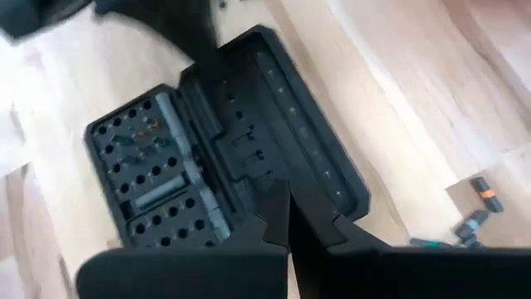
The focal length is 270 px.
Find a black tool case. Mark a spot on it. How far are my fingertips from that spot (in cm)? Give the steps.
Where the fingertips would meet: pixel (290, 196), depth ~ 10.9 cm
Black tool case: pixel (192, 149), depth ~ 21.9 cm
Ahead = object depth - fingertip depth = 21.9 - 10.9 = 11.0 cm
Right of the fingertips ~ -6.9 cm
Down from the fingertips ~ -2.0 cm
Distance = sqrt(ahead**2 + right**2 + down**2) = sqrt(11.0**2 + (-6.9)**2 + (-2.0)**2) = 13.1 cm
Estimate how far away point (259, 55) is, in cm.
22.0
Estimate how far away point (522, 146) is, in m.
0.19
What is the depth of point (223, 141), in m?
0.22
